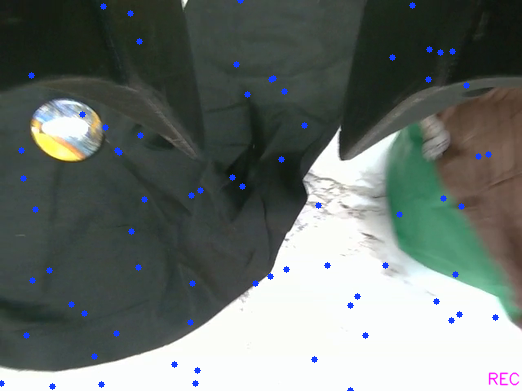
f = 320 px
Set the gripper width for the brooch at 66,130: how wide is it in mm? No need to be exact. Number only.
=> 52
